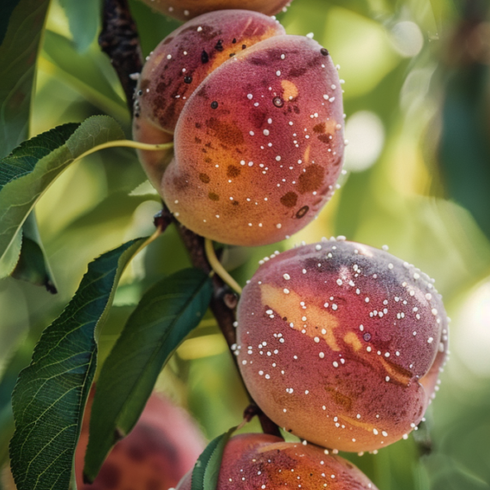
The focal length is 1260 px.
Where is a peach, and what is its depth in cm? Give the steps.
Pixel: (241, 126)
Edges: (213, 14), (269, 242)
Apparent size = sqrt((269 - 213)^2 + (242 - 14)^2) = 235 px
True size ≈ 6.9 cm
Distance = focal length * true size / apparent size = 1260 * 6.9 / 235 = 37.0 cm
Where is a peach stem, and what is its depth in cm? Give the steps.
Pixel: (219, 267)
Edges: (205, 239), (238, 293)
Apparent size = sqrt((238 - 205)^2 + (293 - 239)^2) = 63 px
True size ≈ 2.0 cm
Distance = focal length * true size / apparent size = 1260 * 2.0 / 63 = 40.0 cm
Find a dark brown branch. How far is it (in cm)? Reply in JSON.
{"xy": [128, 75], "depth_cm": 41.1}
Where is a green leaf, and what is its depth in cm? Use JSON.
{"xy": [63, 423], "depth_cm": 35.6}
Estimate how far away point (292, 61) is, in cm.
37.1
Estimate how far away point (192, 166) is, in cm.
37.1
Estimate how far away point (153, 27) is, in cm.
47.1
